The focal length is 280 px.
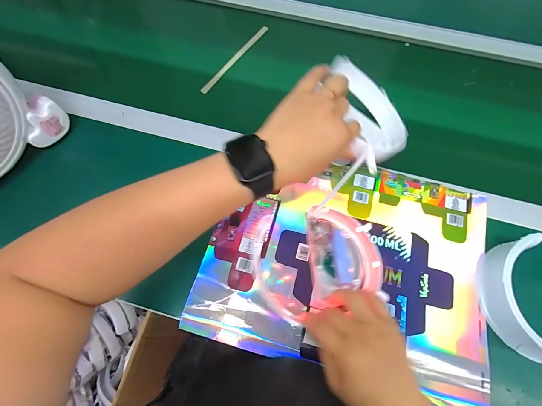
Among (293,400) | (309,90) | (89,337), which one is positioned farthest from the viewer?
(89,337)

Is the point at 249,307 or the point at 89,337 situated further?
the point at 89,337

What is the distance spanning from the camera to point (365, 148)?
1.091ft

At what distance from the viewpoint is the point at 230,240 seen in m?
0.387

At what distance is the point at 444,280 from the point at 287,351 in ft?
0.741

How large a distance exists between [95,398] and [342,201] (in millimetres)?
842

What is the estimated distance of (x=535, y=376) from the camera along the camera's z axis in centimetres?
32.7

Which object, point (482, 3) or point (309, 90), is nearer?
point (309, 90)

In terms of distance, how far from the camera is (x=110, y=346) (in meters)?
0.730

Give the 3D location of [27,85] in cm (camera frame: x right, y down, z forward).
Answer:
(-35.6, -17.2, 40.9)

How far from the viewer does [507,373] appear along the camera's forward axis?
0.330 m

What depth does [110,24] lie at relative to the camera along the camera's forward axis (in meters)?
0.855

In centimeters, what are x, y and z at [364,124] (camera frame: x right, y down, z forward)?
(12.4, -10.5, 37.2)

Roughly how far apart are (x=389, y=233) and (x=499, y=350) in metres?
0.181

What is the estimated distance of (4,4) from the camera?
73.2 cm

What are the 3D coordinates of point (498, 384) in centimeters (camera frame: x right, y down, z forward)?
(26.4, 21.1, 32.4)

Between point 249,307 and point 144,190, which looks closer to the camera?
point 144,190

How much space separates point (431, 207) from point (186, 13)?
835 mm

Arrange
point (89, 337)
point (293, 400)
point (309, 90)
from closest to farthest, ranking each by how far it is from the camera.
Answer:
1. point (293, 400)
2. point (309, 90)
3. point (89, 337)

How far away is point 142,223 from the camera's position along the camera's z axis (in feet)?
0.816

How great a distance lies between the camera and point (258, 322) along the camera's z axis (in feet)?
1.138

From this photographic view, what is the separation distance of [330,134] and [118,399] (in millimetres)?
639

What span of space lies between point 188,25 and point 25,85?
0.580 meters
